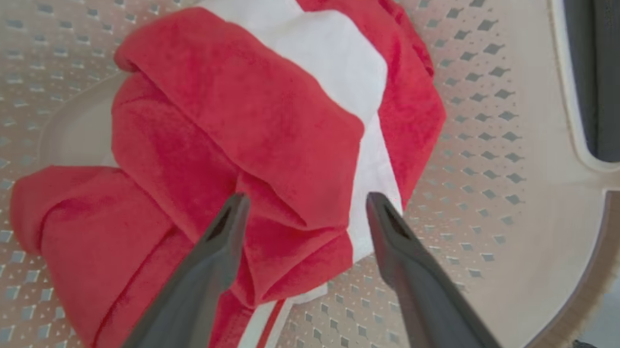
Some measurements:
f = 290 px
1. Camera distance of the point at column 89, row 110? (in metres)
Roughly 0.174 m
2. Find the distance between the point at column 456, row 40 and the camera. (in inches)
Roughly 6.0 in
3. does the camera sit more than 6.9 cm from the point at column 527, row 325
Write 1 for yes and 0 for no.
1
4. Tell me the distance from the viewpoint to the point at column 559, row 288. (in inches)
Roughly 5.1 in
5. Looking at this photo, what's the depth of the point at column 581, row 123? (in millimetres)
Roughly 128 mm
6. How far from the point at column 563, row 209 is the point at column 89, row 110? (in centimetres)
Roughly 27.0 cm
